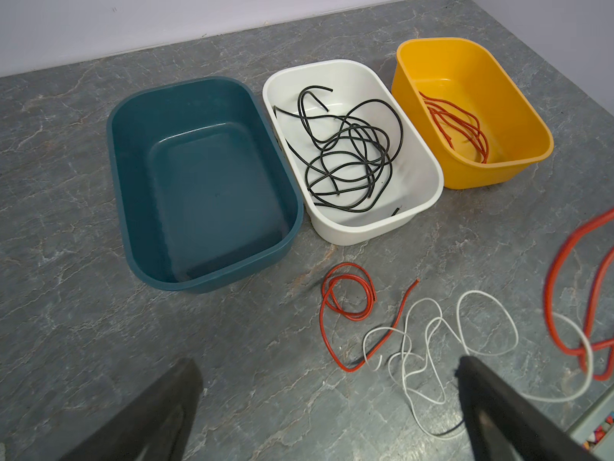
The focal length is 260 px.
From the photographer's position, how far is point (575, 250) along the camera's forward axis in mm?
325

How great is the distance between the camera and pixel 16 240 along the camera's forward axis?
1.015 ft

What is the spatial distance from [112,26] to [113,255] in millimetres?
388

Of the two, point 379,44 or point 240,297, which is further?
point 379,44

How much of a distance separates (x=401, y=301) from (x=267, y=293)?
0.499 ft

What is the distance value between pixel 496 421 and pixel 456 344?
0.238 meters

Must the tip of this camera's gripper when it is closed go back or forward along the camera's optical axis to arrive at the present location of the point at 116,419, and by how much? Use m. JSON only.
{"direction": "back", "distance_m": 0.025}

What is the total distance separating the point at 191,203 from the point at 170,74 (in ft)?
0.802

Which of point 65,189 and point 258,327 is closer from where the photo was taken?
point 258,327

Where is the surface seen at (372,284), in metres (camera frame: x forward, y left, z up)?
(0.292, -0.076, -0.057)

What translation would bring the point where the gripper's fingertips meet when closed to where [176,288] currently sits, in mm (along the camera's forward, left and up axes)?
(130, 114, 4)

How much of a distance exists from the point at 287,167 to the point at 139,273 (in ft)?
0.537

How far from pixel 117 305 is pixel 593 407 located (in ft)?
1.660

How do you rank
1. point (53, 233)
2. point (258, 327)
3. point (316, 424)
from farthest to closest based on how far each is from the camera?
point (53, 233)
point (258, 327)
point (316, 424)

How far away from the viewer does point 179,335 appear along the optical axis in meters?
0.272

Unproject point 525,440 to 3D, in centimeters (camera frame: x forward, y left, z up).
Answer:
(6.1, -5.4, -4.8)

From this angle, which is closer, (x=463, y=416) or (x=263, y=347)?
(x=463, y=416)

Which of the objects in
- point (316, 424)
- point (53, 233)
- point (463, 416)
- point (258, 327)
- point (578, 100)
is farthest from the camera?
point (578, 100)

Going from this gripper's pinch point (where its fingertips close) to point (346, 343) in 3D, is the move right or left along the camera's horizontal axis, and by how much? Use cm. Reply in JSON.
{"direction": "right", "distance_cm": 3.7}

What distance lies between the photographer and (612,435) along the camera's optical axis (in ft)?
0.800

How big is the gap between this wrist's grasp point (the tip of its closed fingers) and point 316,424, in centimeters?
19.0

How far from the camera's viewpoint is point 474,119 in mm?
416

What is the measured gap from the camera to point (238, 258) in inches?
11.95

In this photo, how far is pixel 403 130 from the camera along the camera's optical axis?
0.328 meters

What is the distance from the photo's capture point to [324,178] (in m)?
0.353

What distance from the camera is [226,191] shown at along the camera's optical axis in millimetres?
340

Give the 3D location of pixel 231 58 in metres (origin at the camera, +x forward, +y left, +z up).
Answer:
(0.459, 0.129, 0.281)
